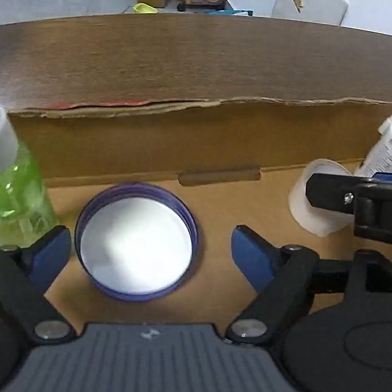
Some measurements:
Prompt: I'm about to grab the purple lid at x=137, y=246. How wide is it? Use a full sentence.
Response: To grasp the purple lid at x=137, y=246, the gripper must open about 6.9 centimeters.

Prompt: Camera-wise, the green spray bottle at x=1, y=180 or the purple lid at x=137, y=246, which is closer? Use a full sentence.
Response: In this photo, of the green spray bottle at x=1, y=180 and the purple lid at x=137, y=246, the one closer to the camera is the green spray bottle.

